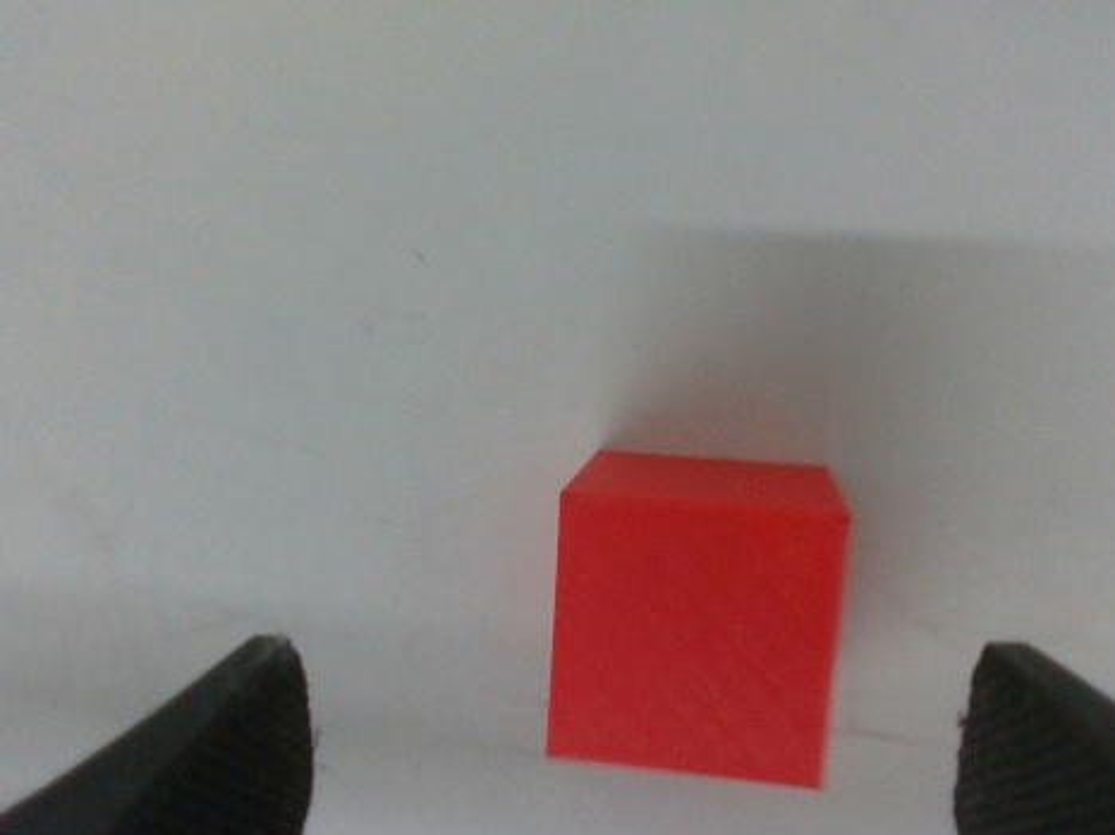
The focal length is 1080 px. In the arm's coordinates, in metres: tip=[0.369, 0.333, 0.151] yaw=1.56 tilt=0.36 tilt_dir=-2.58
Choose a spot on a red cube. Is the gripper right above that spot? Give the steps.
Red cube: pixel (699, 539)
Where the gripper would land: (690, 599)
Offset right in the image ≈ 0.002 m
Offset up in the image ≈ 0.010 m
Image right, in the arm's axes = (cos(yaw), sin(yaw)) = (cos(1.56), sin(1.56)) = (0.011, 1.000)
Image up, in the arm's axes = (-sin(yaw), cos(yaw)) = (-1.000, 0.011)
Move = offset right × image right + offset up × image up = 0.002 × (0.011, 1.000) + 0.010 × (-1.000, 0.011) = (-0.010, 0.002) m
Goal = tip + move = (0.369, 0.333) + (-0.010, 0.002) = (0.359, 0.335) m
Length of the move = √((-0.010)² + 0.002²) = 0.010 m
Lined up (within 0.02 m)? 0.010 < 0.02, so yes
